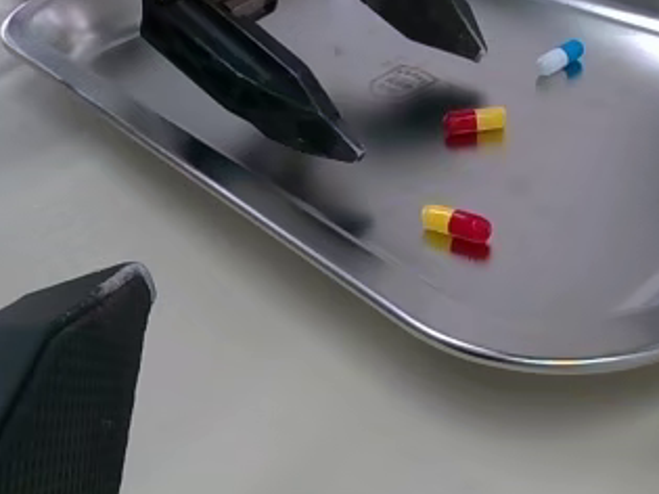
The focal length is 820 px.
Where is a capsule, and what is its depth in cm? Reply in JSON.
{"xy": [455, 222], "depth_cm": 21.6}
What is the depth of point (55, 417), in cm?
7.1
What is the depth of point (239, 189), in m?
0.214
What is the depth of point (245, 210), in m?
0.206
